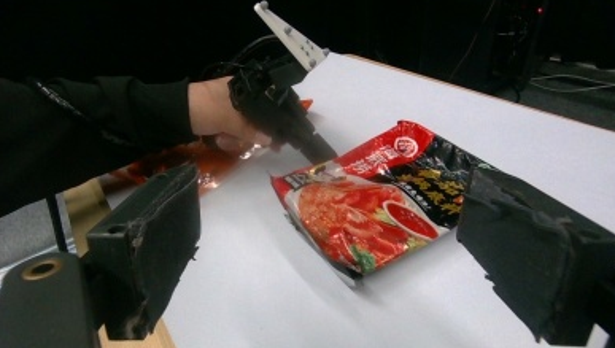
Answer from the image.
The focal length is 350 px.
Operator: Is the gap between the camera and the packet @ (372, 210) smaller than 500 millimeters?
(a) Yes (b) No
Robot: (a) Yes
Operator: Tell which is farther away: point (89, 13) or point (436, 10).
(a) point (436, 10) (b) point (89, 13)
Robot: (a) point (436, 10)
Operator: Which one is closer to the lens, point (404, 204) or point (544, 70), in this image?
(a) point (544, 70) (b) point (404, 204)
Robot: (b) point (404, 204)
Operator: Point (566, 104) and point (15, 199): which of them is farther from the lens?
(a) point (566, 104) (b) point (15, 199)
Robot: (a) point (566, 104)
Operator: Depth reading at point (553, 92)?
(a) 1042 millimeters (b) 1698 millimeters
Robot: (b) 1698 millimeters
